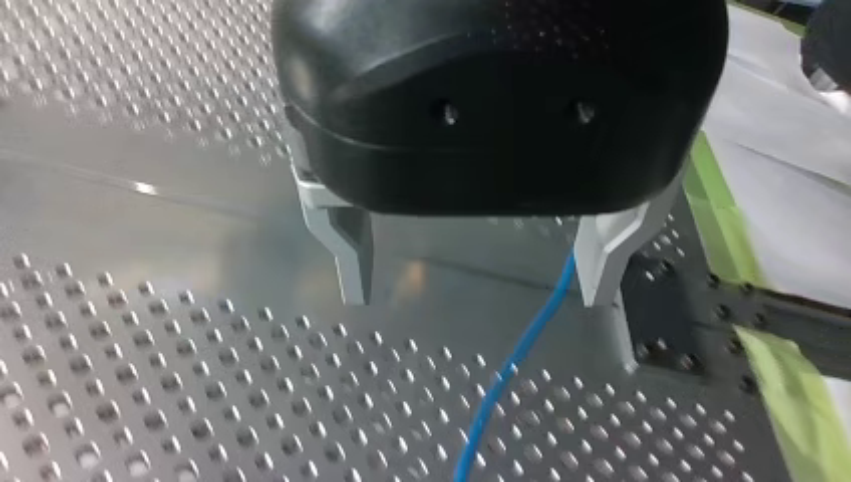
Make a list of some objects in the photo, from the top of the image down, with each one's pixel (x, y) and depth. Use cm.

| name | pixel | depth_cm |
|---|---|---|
| white paper sheet | [783, 153] | 63.2 |
| green tape | [729, 254] | 48.1 |
| black plastic part | [661, 318] | 40.4 |
| green tape | [805, 422] | 38.0 |

